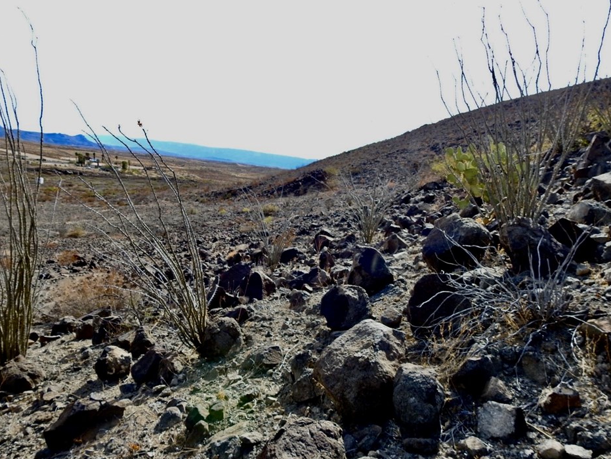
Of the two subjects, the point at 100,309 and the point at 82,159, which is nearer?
the point at 100,309

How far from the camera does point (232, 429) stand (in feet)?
6.22

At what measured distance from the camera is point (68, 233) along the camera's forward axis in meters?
10.5

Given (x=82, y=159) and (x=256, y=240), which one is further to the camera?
(x=82, y=159)

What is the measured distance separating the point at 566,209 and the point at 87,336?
3989mm

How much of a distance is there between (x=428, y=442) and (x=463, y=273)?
130cm

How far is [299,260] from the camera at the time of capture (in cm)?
533

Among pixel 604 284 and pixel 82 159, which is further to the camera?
pixel 82 159

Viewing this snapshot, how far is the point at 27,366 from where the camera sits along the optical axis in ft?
9.19

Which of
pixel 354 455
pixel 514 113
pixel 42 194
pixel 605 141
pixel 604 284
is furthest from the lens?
pixel 42 194

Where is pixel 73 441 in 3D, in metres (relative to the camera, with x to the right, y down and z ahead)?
(-1.04, 0.95, 2.06)

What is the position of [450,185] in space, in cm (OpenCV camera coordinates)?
(258, -78, 809)

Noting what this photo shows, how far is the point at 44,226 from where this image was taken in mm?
11004

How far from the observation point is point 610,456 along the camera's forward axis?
1311 mm

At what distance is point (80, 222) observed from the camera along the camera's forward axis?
10989 millimetres

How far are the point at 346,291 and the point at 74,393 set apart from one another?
1.63 m

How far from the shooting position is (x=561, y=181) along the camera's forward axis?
4959 mm

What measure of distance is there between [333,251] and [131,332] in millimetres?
2617

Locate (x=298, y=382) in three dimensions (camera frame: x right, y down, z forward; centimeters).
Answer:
(-3, 69, 207)

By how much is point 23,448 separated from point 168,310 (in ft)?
3.02

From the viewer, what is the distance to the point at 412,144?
22379 millimetres

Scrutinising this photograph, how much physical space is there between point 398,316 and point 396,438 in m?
0.89

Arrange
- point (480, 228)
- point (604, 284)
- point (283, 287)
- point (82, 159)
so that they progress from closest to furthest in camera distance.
point (604, 284)
point (480, 228)
point (283, 287)
point (82, 159)
